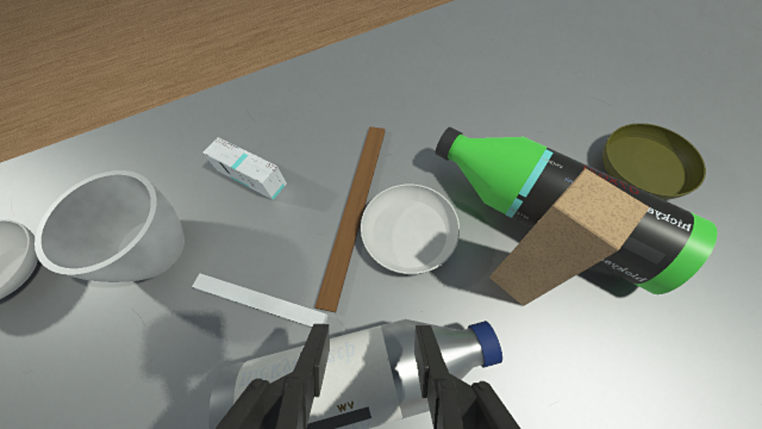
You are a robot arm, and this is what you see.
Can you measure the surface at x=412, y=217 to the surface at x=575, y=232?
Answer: 16.3 cm
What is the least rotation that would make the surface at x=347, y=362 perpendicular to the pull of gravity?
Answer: 18°
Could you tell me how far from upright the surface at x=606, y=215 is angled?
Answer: 90°
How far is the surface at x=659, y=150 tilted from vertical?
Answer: 89°
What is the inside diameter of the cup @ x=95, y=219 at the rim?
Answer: 8.4 cm
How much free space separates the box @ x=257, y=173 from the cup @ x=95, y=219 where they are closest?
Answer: 5.7 cm
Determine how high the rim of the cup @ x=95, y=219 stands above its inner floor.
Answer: 6.0 cm
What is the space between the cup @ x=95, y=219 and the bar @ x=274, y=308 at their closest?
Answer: 2.9 cm
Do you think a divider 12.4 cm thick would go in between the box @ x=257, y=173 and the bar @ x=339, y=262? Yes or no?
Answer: no
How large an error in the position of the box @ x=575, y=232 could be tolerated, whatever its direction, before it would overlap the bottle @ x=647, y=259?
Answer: 1.8 cm
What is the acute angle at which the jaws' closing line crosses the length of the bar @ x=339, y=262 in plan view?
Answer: 78°
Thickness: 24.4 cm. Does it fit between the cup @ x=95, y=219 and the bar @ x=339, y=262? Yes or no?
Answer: no
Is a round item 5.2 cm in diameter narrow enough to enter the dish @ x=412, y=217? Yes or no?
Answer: yes
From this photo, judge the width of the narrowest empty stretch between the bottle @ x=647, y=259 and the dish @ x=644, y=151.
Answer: 3.1 cm
